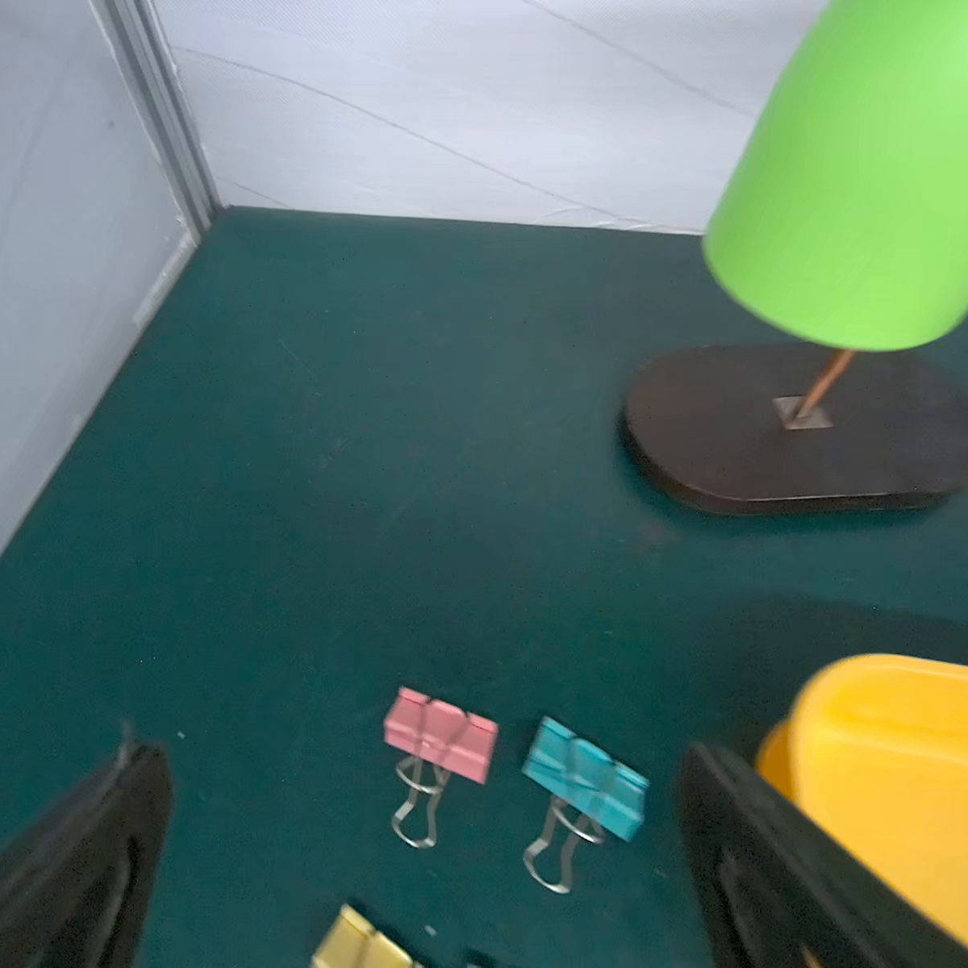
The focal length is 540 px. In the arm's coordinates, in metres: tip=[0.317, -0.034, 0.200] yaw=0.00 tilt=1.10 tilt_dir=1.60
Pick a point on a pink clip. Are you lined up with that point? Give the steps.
Pink clip: pixel (428, 728)
Where the gripper would land, going straight down: (450, 846)
Error right in the image ≈ -0.009 m
Error up in the image ≈ 0.045 m
Image right, in the arm's axes = (cos(yaw), sin(yaw)) = (cos(0.00), sin(0.00)) = (1.000, 0.000)
Image up, in the arm's axes = (-sin(yaw), cos(yaw)) = (0.000, 1.000)
Move = error right · image right + error up · image up = -0.009 · (1.000, 0.000) + 0.045 · (0.000, 1.000) = (-0.009, 0.045) m
New position = tip + move = (0.317, -0.034) + (-0.009, 0.045) = (0.308, 0.011) m
Length of the move = √((-0.009)² + 0.045²) = 0.046 m
Lined up (within 0.02 m)? 0.046 ≥ 0.02, so no
